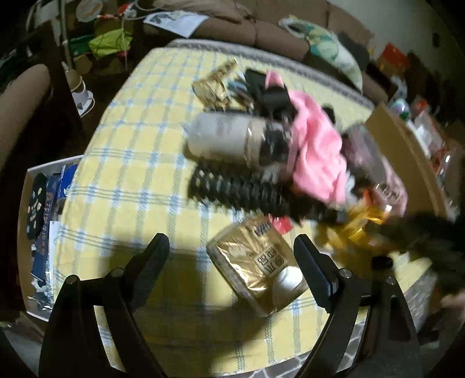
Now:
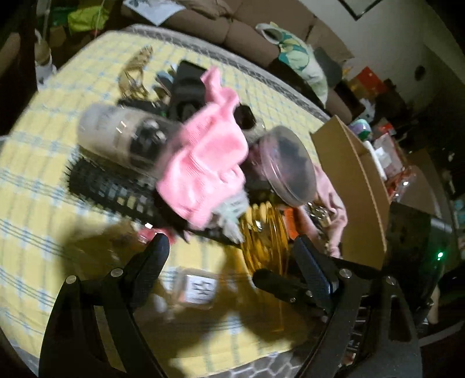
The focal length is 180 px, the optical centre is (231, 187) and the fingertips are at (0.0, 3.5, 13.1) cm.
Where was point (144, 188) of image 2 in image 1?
[269, 184]
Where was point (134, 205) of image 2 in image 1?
[267, 200]
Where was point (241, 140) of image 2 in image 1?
[337, 135]
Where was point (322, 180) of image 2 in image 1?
[385, 163]
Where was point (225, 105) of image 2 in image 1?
[316, 108]
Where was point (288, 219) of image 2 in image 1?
[367, 199]
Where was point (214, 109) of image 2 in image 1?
[310, 112]
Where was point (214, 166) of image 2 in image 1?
[328, 158]
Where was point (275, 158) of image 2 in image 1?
[363, 148]
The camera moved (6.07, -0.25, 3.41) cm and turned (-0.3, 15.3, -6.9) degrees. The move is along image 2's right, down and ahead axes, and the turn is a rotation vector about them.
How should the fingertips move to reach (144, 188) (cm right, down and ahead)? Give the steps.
In image 1: (269, 184)
Lens distortion: too large to triangulate
Depth by eye ≈ 13.2 cm
Right of the camera ≈ -6.9 cm
Down from the camera ≈ 0.1 cm
Offset = (right, down, depth) - fingertips = (-6.9, 0.1, 13.2) - (0.0, 3.5, 13.1) = (-6.9, -3.4, 0.1) cm
Is that point where the fingertips would close? no
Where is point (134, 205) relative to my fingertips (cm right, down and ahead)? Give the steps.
In image 1: (267, 200)
Lens distortion: too large to triangulate
Depth by eye ≈ 12.7 cm
Right of the camera ≈ -7.7 cm
Down from the camera ≈ 1.4 cm
Offset = (right, down, depth) - fingertips = (-7.7, 1.4, 12.7) - (0.0, 3.5, 13.1) = (-7.7, -2.1, -0.4) cm
Is that point where the fingertips would close? no
